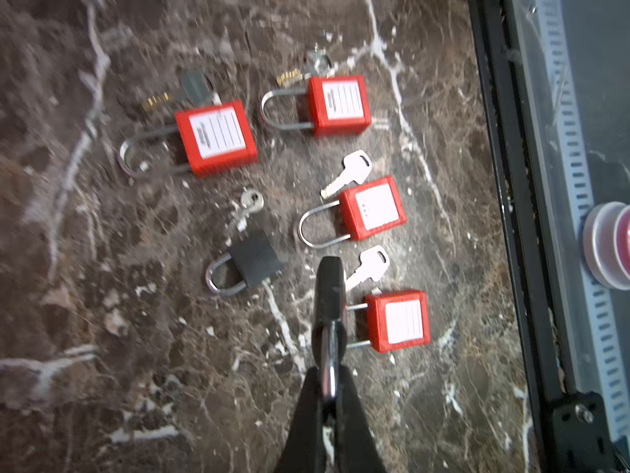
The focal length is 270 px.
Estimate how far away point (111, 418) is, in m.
0.17
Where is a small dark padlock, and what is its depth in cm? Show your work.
Pixel: (252, 253)
Edge pixels: (229, 248), (253, 286)
Size in the image = sqrt((253 - 229)^2 + (286 - 248)^2) = 45 px
Real size: about 3.0 cm
Depth = focal length * real size / size in the image = 270 * 3.0 / 45 = 18.0 cm
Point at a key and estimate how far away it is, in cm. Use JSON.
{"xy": [375, 260], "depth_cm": 22.5}
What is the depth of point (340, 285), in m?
0.10
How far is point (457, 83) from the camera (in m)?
0.27
